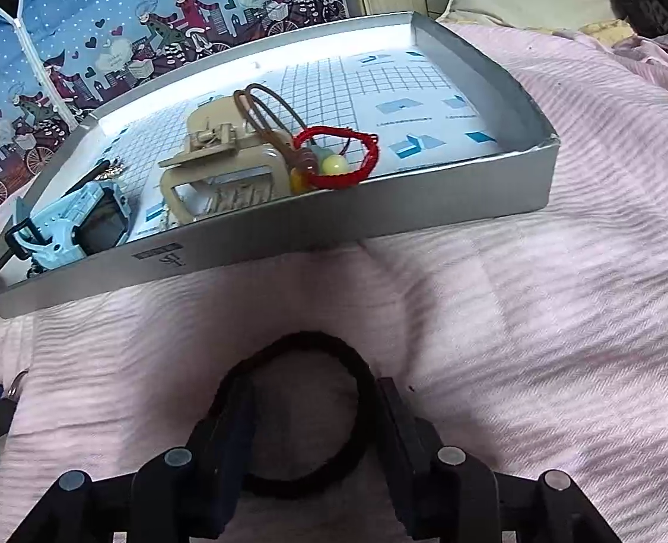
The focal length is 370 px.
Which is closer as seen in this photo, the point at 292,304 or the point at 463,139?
the point at 292,304

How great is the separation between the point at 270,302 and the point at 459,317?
0.069m

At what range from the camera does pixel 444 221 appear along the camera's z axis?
0.448 feet

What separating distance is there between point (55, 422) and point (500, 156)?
21.5 centimetres

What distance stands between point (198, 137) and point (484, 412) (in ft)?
0.500

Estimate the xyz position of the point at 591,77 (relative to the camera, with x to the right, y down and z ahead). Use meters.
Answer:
(0.185, -0.142, 0.185)

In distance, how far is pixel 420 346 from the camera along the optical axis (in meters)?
0.115

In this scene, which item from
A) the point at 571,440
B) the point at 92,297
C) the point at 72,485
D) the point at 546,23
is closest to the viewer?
the point at 72,485

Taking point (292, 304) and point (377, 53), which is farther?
point (377, 53)

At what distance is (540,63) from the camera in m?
0.214

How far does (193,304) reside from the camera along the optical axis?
14.3cm

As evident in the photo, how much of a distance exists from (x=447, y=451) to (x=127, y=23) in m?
0.942

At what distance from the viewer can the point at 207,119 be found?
0.152 m

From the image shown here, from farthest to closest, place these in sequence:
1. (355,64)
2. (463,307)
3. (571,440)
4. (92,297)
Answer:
1. (355,64)
2. (92,297)
3. (463,307)
4. (571,440)

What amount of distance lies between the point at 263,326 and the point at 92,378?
0.086 meters

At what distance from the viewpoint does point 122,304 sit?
0.155 m

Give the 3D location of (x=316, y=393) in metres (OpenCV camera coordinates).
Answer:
(-0.005, 0.038, 0.110)

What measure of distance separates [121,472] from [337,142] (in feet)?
0.615

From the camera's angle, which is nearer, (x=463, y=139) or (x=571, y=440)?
(x=571, y=440)

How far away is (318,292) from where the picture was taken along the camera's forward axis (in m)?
0.135

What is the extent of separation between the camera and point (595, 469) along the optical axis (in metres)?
0.074

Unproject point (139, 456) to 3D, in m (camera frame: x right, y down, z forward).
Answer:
(-0.071, 0.067, 0.107)

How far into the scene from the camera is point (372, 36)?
0.281 meters
